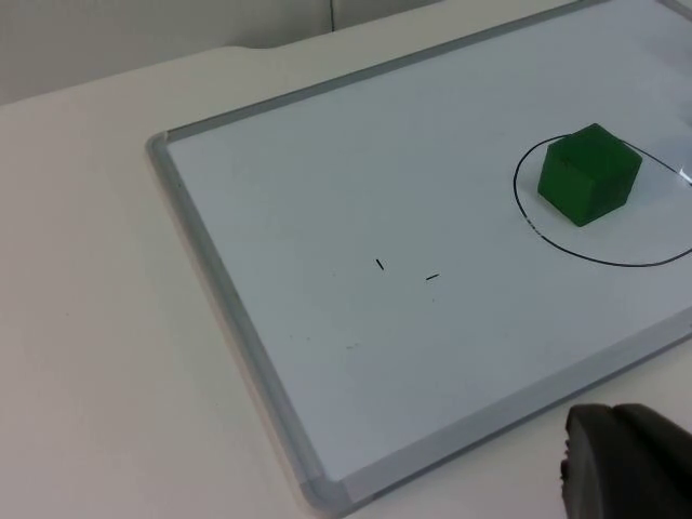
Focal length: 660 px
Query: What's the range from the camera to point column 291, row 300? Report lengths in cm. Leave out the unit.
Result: 48.6
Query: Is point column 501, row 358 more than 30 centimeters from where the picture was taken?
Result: yep
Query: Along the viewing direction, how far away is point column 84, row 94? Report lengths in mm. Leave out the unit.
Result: 671
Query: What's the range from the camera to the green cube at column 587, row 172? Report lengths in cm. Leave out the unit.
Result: 48.6
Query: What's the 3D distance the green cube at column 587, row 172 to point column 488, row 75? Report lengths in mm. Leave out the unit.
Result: 218
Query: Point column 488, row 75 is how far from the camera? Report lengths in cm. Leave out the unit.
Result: 66.2
